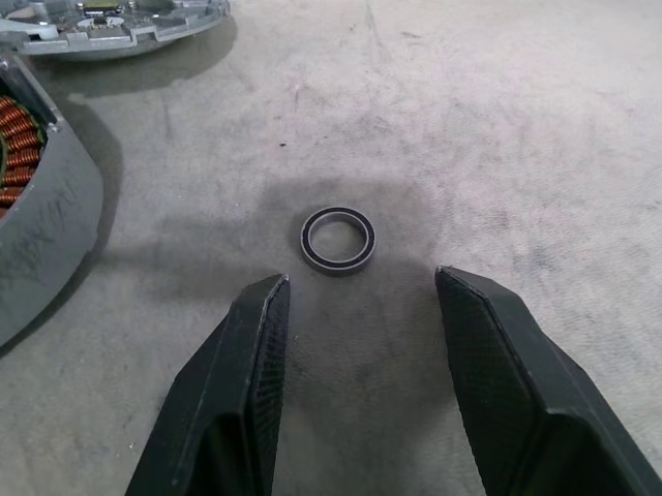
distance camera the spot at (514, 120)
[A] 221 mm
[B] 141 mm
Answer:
B
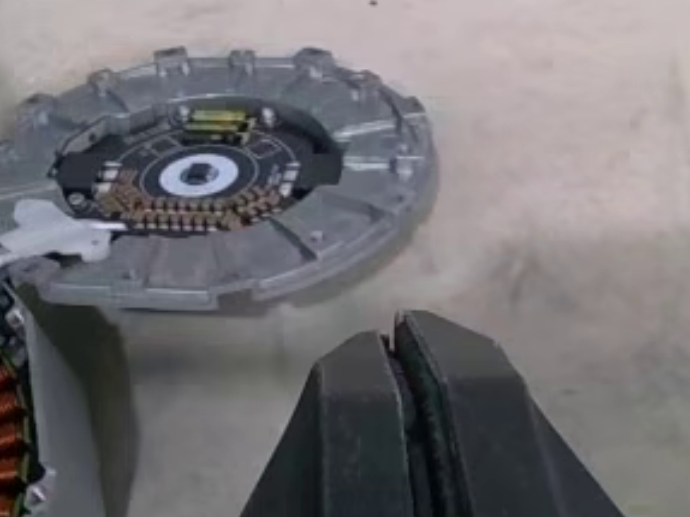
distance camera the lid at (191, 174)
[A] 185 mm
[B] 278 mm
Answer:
A
